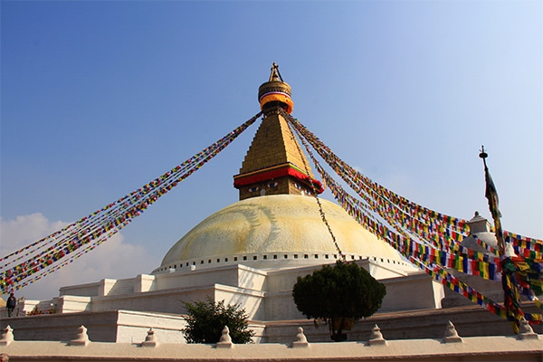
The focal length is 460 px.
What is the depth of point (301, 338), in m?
7.883
